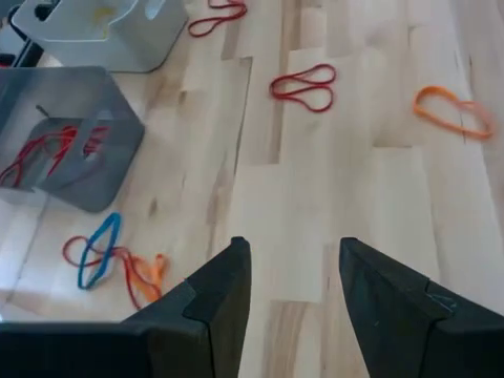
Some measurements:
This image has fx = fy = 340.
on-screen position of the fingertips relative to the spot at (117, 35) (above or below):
below
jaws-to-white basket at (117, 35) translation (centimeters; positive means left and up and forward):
18.3, 9.3, 33.2
